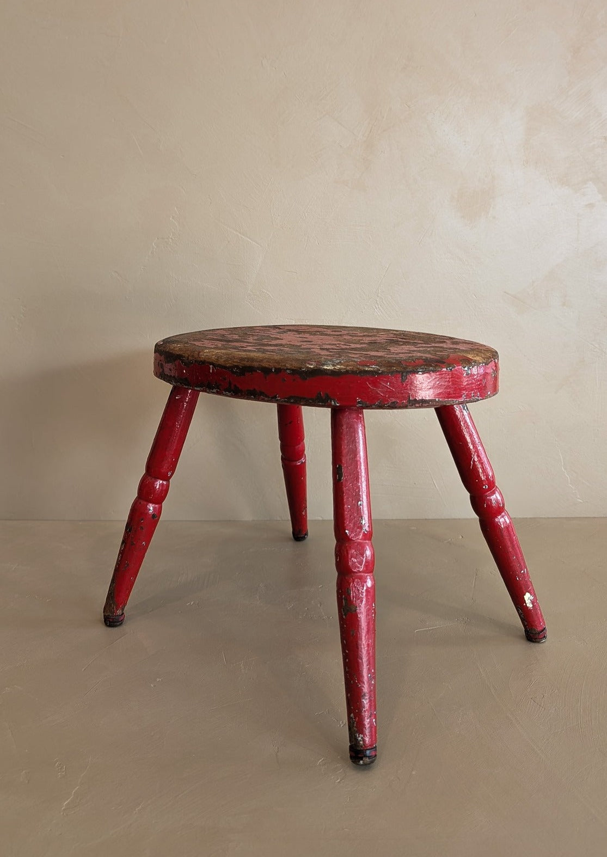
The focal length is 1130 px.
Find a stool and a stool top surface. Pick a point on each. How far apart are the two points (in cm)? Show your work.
Stool: pixel (347, 397), depth ≈ 83.1 cm
Stool top surface: pixel (329, 366), depth ≈ 83.1 cm
Difference across the image ≈ 2.6 cm
Depth difference = 83.1 - 83.1 = 0.0 cm
Total distance = sqrt(difference across the image^2 + depth difference^2) = sqrt(2.6^2 + 0.0^2) = 2.6 cm
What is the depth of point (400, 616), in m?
1.058
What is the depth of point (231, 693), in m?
0.914
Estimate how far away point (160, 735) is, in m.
0.857
